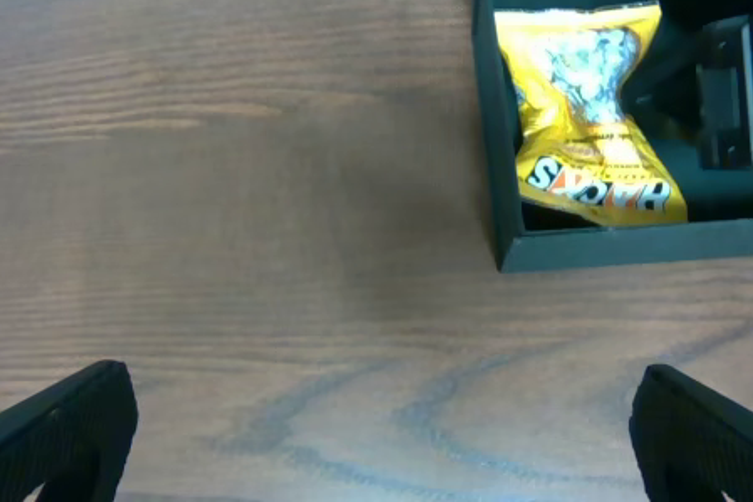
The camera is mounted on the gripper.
To tow the yellow packet at (592,173) toward the nearer side edge of the picture, do you pull it right?
yes

With the camera held level facing south, which way from centre lies the yellow packet at (592,173), east or west?
west

